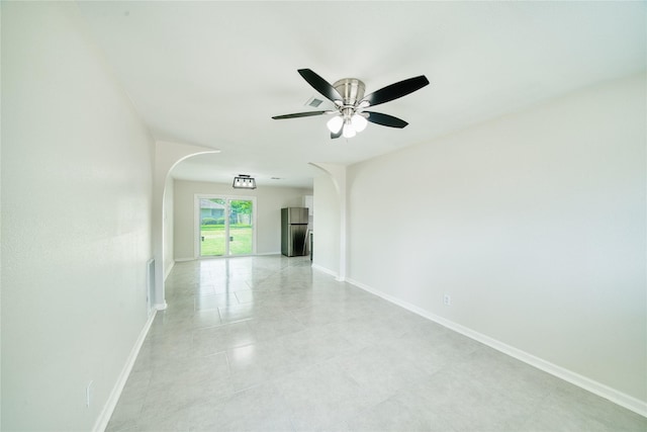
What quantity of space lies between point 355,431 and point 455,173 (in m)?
2.69

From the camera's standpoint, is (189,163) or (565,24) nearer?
(565,24)

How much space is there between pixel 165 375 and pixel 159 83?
238 cm

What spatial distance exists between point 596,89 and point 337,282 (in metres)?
4.19

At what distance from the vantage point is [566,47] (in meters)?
1.41

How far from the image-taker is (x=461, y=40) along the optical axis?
1356 mm

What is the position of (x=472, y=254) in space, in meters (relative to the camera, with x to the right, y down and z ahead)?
(1.70, 0.44, 2.63)

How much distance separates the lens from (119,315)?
1814mm

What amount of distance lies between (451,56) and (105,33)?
2.06m

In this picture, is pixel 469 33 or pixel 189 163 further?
pixel 189 163

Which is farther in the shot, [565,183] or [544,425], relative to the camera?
[565,183]

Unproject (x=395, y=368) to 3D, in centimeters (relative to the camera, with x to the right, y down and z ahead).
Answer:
(65, 137, 207)

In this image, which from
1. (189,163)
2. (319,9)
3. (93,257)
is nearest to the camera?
(319,9)

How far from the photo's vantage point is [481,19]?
1221 millimetres

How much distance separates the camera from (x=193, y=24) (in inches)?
49.2

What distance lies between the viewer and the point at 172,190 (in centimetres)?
630

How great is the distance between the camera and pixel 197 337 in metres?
2.57

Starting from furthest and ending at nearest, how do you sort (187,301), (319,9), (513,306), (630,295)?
(187,301) → (513,306) → (630,295) → (319,9)

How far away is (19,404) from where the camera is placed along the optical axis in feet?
2.64

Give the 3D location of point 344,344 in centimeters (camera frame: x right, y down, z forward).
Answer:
(22, 137, 246)

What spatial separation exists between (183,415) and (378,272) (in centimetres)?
309

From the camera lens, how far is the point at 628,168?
66.3 inches

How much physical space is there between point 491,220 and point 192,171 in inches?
231
